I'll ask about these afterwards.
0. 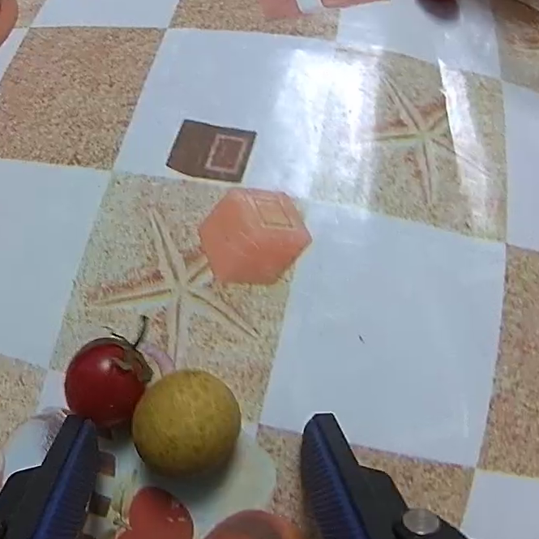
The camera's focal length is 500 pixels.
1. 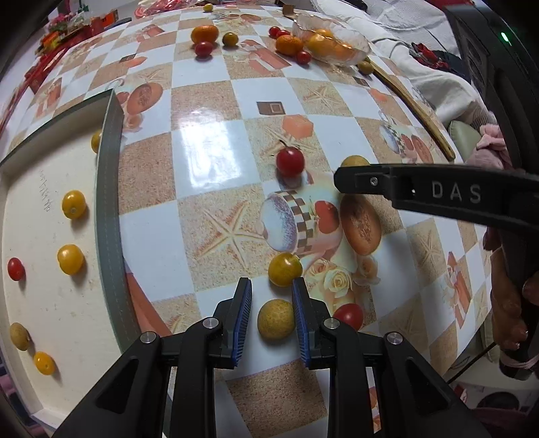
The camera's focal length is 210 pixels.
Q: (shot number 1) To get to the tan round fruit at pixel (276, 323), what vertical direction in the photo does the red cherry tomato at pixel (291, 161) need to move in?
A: down
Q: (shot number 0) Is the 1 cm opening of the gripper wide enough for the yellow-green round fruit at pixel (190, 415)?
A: no
